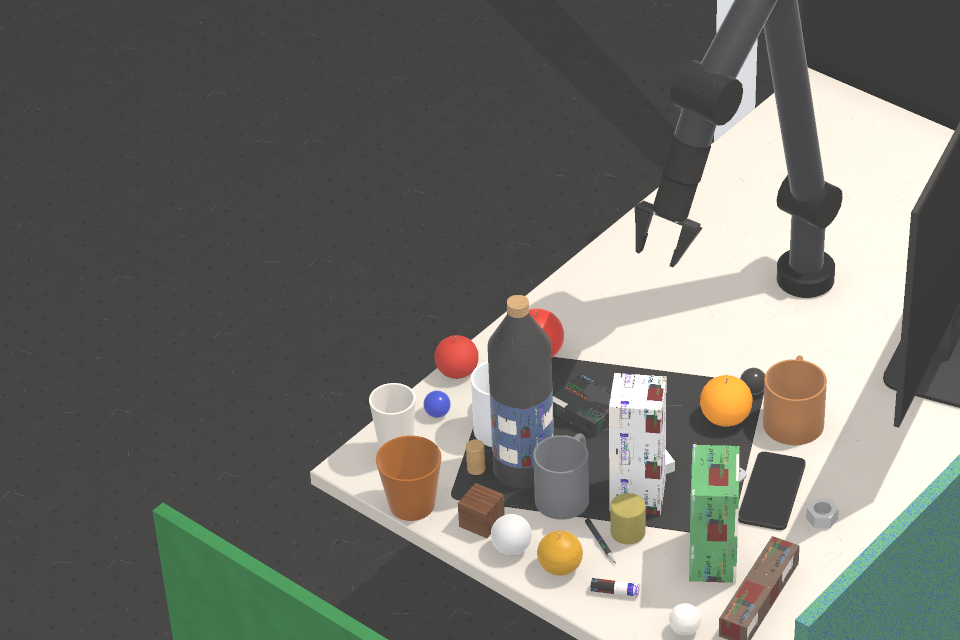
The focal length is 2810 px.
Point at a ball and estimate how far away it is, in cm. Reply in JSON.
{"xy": [437, 404], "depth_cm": 408.3}
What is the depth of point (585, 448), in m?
3.917
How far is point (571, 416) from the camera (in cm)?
407.5
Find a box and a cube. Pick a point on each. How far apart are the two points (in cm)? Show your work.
Box: pixel (583, 404), depth ~ 407.8 cm
Cube: pixel (480, 510), depth ~ 389.6 cm
Difference across the image ~ 20.6 cm
Depth difference = 407.8 - 389.6 = 18.2 cm
Total distance = sqrt(difference across the image**2 + depth difference**2) = sqrt(20.6**2 + 18.2**2) = 27.5 cm
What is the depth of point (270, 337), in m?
5.361
